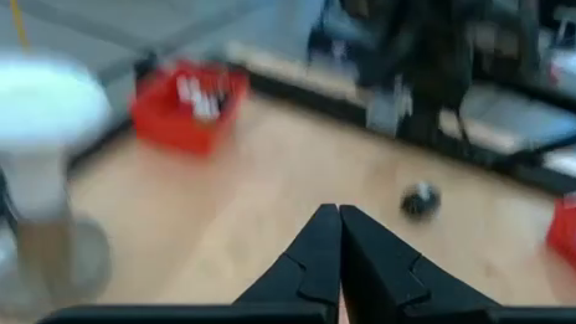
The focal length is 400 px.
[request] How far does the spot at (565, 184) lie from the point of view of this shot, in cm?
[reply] 61.7 cm.
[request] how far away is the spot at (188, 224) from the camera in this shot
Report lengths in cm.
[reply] 41.6 cm.
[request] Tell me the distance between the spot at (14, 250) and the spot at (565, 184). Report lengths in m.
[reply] 0.717 m.
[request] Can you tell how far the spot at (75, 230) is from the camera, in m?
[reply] 0.357 m.
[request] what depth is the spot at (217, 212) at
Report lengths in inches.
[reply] 17.2 in.
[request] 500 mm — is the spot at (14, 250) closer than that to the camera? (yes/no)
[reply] Yes.
